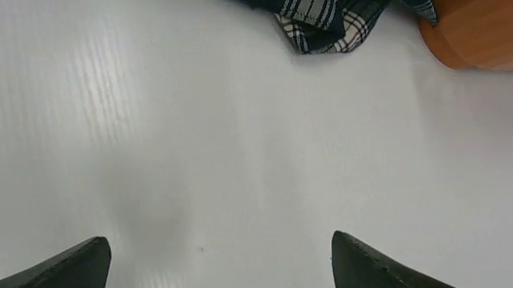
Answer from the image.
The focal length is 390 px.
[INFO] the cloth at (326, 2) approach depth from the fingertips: 21.6cm
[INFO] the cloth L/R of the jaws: right
